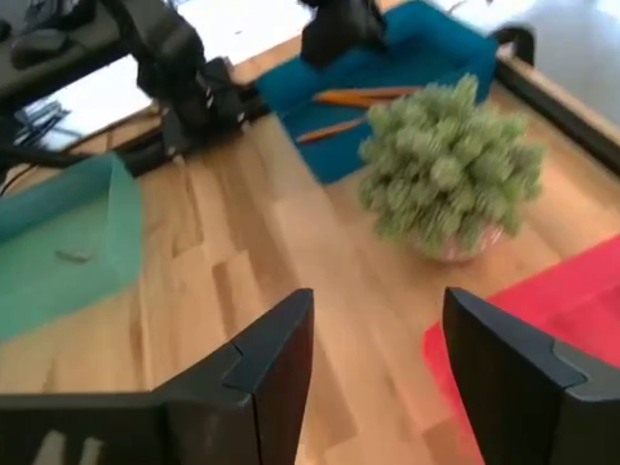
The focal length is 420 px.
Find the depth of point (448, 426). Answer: Roughly 30.6 cm
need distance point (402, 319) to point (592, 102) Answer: Roughly 162.3 cm
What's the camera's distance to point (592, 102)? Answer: Roughly 151.2 cm
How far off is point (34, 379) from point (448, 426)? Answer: Roughly 42.6 cm
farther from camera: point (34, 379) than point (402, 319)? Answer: Yes
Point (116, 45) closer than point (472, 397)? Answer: No
